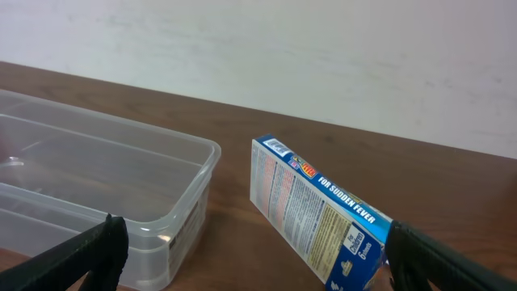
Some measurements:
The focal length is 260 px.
**To grab the blue Kool Fever box @ [333, 227], do I steer left or right?**
right

**Along the approach direction, how far is the blue Kool Fever box @ [333, 227] past the fingertips?**
10.9cm

